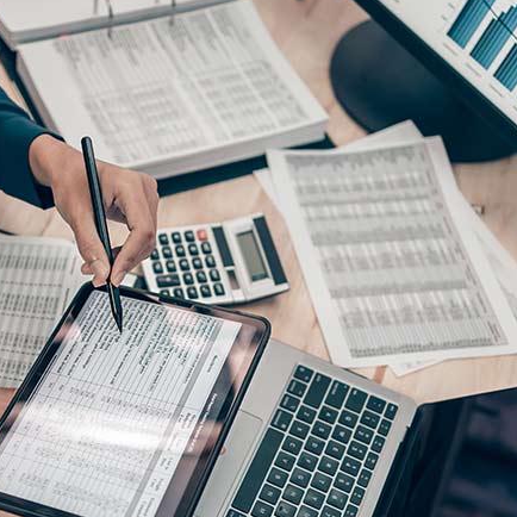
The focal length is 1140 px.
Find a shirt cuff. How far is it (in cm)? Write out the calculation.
Location: (20, 160)
Edges: (12, 117), (33, 205)
Size in pixels = sqrt((33 - 12)^2 + (205 - 117)^2) = 90 px
Physical size ≈ 8.5 cm
Depth = focal length * physical size / size in pixels = 1140 * 8.5 / 90 = 107.7 cm
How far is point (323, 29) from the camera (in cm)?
126.6
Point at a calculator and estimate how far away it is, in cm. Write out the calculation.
Location: (217, 262)
Edges: (142, 265), (281, 263)
Size in pixels = sqrt((281 - 142)^2 + (265 - 263)^2) = 139 px
Physical size ≈ 13.0 cm
Depth = focal length * physical size / size in pixels = 1140 * 13.0 / 139 = 106.6 cm
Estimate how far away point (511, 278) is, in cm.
109.3
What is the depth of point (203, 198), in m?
1.132
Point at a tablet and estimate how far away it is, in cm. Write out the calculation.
Location: (120, 417)
Edges: (13, 512), (235, 312)
Size in pixels = sqrt((235 - 13)^2 + (512 - 312)^2) = 299 px
Physical size ≈ 23.1 cm
Depth = focal length * physical size / size in pixels = 1140 * 23.1 / 299 = 88.1 cm
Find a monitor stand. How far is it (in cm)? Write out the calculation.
Location: (405, 94)
Edges: (336, 49), (503, 156)
Size in pixels = sqrt((503 - 336)^2 + (156 - 49)^2) = 198 px
Physical size ≈ 20.7 cm
Depth = focal length * physical size / size in pixels = 1140 * 20.7 / 198 = 119.2 cm
